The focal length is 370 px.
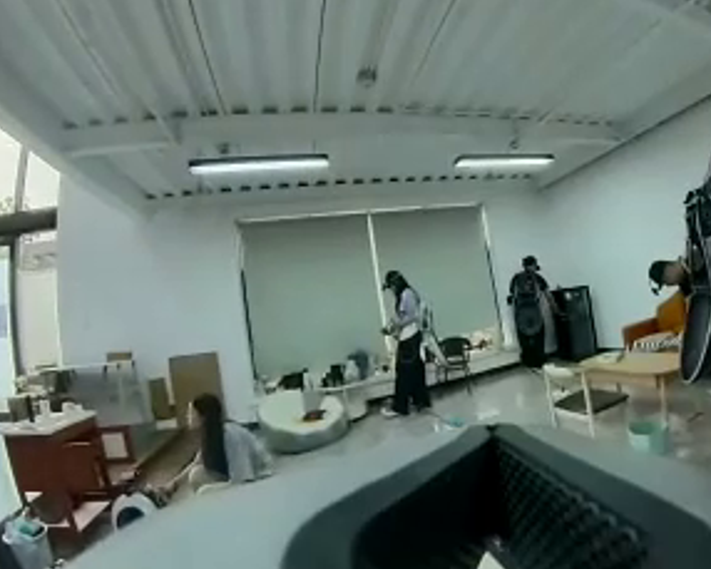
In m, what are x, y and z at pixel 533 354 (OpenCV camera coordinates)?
(2.394, 1.021, 4.770)

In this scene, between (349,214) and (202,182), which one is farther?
(349,214)

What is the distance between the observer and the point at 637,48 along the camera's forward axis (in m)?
2.069

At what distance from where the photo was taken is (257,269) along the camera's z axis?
17.024 feet

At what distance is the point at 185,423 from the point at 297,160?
11.329ft

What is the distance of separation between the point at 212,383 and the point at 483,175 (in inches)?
185.34

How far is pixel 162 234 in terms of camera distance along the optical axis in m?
4.863

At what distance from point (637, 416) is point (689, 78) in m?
3.359

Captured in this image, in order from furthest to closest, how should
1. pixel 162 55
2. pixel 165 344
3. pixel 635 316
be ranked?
pixel 165 344 > pixel 635 316 > pixel 162 55

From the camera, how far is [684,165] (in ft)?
9.330

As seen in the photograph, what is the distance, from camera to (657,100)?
282.5 centimetres

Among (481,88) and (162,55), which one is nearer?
(162,55)

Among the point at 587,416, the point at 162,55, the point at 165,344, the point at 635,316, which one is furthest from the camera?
the point at 165,344

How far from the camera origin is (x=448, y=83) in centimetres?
276.7

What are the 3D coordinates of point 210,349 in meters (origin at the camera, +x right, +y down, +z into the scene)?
(-1.821, 0.802, 4.852)

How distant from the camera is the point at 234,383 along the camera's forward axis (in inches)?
190.97

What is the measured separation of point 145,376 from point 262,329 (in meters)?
1.560

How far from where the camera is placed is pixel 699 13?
142.9 cm

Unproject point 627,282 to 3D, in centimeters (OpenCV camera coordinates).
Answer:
(338.5, 3.0, 390.4)

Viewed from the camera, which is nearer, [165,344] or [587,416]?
[587,416]

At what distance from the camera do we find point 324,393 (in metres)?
4.437

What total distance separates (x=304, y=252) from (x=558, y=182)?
12.752 feet

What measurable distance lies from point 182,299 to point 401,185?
128.75 inches
